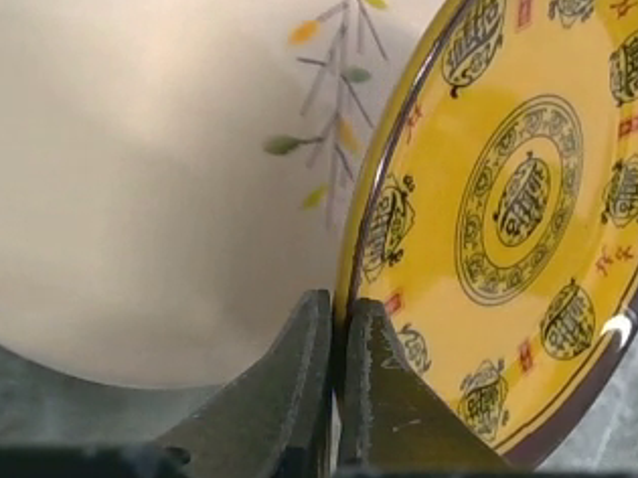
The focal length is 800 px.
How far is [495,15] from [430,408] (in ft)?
0.318

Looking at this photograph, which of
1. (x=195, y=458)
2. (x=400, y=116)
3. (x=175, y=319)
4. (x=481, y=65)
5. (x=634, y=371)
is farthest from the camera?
(x=634, y=371)

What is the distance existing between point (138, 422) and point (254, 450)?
0.482 feet

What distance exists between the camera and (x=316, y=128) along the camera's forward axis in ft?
0.776

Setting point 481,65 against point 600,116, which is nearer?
point 481,65

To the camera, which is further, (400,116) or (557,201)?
(557,201)

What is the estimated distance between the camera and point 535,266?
212mm

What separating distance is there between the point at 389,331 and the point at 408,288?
0.175 feet

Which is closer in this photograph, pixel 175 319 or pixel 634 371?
pixel 175 319

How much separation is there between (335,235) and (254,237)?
31mm

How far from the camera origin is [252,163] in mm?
221

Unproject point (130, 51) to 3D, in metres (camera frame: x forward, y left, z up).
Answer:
(0.201, 0.047, 0.047)

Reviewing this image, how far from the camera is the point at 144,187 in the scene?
204mm

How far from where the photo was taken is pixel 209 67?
212mm

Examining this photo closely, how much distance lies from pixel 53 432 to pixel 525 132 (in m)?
0.136

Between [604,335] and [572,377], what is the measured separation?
0.017 m

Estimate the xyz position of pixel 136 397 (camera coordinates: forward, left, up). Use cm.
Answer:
(21.5, 4.8, -4.2)

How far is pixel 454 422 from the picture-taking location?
0.282ft

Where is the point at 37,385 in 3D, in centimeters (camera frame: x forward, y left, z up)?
(19.7, 6.7, -3.5)

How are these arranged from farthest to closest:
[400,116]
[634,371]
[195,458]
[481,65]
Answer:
[634,371] > [481,65] > [400,116] > [195,458]

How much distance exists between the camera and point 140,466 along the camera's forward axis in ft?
0.121

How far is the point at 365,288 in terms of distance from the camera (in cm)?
15.9

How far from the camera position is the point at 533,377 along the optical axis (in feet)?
0.732
